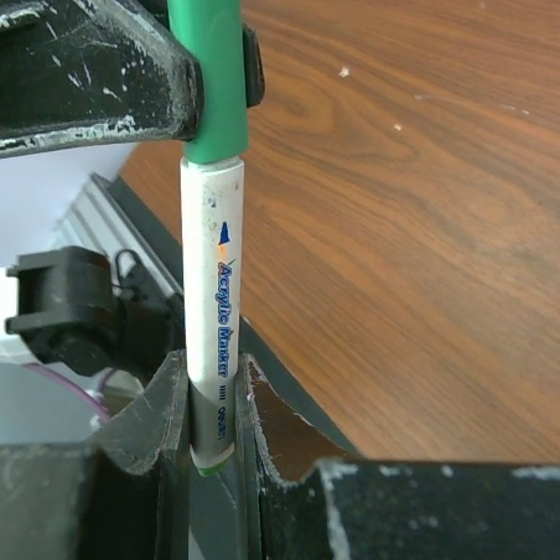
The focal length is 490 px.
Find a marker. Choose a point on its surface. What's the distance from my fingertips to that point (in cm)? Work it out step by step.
Where the fingertips would meet: at (213, 363), depth ≈ 14.9 cm
Marker: at (206, 25), depth ≈ 7.6 cm
Ahead = object depth − fingertip depth = 7.6 − 14.9 = -7.3 cm
Right of the fingertips ≈ 0.0 cm
Down from the fingertips ≈ -6.2 cm
Straight-line distance = √(ahead² + right² + down²) = √((-7.3)² + 0.0² + (-6.2)²) = 9.6 cm
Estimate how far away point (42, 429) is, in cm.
55.6
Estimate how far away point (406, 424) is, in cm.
30.8
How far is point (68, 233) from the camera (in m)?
0.648
